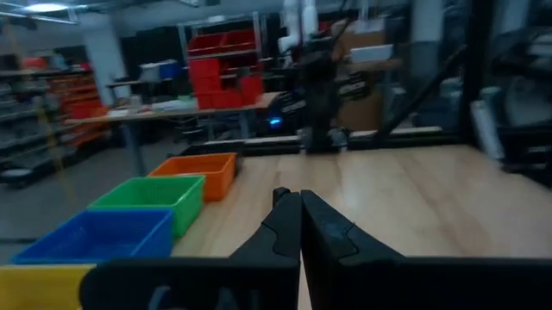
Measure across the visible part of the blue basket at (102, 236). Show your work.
Actual size ≈ 17.6 cm
Edge pixels: (42, 237), (171, 235)
Apparent size = sqrt((171 - 42)^2 + (237 - 235)^2) = 129 px
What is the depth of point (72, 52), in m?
4.48
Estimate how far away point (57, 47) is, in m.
4.33
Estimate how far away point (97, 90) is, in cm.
457.9
